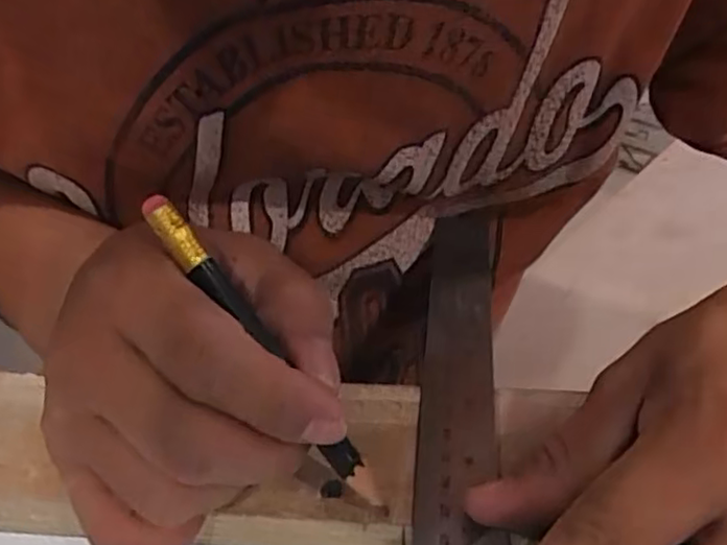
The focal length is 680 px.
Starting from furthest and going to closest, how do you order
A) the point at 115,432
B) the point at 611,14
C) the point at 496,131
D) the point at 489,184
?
the point at 489,184 > the point at 496,131 > the point at 611,14 > the point at 115,432

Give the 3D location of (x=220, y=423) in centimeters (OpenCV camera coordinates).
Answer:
(-3.7, 3.9, 17.7)

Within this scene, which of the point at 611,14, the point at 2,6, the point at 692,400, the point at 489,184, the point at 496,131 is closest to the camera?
the point at 692,400

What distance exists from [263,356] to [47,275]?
0.418ft

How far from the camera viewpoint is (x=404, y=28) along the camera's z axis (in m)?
0.243

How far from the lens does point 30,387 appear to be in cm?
26.7

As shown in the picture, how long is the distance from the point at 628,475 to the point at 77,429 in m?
0.149

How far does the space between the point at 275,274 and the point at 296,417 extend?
4.9cm

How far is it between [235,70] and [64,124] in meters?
0.065

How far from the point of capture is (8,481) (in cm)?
22.9

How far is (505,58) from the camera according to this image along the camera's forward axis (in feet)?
0.848

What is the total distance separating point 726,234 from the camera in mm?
726

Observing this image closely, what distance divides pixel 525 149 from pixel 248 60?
0.125m

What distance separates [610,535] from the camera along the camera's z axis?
0.529ft

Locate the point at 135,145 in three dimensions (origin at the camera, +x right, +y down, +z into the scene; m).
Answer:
(-0.085, -0.047, 0.252)

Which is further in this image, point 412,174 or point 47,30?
point 412,174

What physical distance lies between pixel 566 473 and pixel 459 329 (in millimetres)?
92

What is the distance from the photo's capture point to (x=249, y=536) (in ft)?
0.724

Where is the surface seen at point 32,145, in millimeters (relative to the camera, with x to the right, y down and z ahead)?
(-126, -48, 258)

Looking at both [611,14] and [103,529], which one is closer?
[103,529]

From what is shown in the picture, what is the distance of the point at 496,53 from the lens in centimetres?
25.7

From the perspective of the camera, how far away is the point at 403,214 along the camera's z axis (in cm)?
32.9

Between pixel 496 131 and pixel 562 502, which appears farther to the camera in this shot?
pixel 496 131
